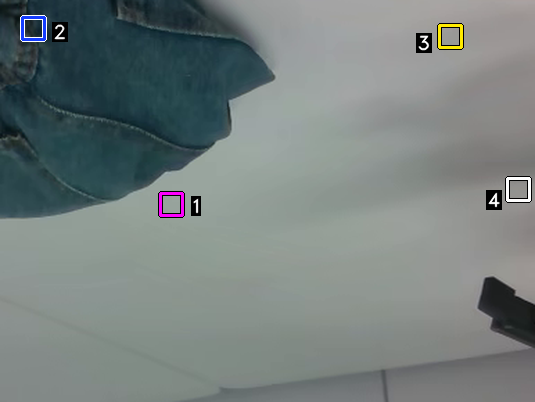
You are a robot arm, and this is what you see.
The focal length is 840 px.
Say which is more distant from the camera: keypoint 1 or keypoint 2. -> keypoint 1
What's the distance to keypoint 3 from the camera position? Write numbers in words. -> forty-two centimetres
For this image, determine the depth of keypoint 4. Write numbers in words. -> fifty-eight centimetres
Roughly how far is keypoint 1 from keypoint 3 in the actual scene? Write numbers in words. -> twenty-three centimetres
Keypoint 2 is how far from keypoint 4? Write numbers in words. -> thirty-six centimetres
